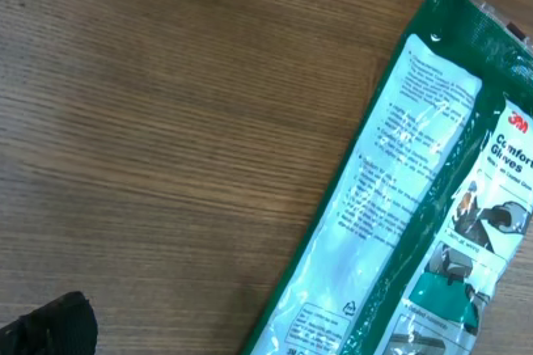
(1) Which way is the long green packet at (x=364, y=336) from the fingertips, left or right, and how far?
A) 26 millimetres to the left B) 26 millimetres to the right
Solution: B
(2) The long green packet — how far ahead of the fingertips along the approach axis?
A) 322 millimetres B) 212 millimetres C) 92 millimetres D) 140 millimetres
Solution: C
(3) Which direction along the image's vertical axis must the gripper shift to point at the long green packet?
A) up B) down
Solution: B
